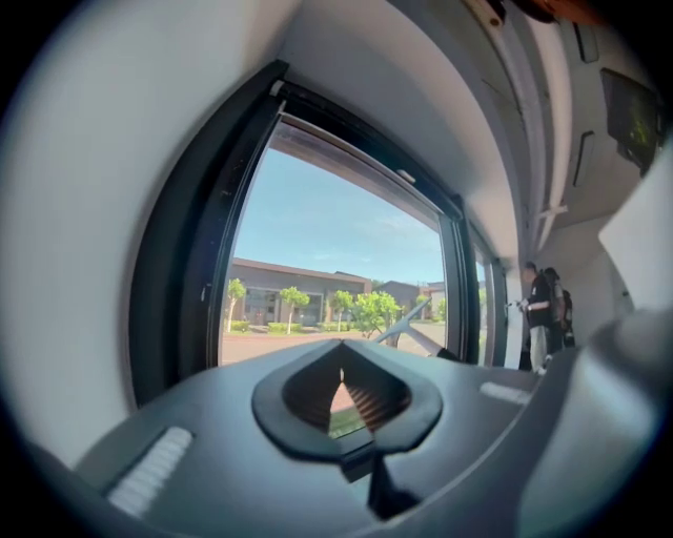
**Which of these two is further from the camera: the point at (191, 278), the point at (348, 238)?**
The point at (348, 238) lies farther out.

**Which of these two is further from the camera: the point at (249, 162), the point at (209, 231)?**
The point at (249, 162) lies farther out.

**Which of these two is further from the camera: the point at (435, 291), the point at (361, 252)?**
The point at (435, 291) lies farther out.

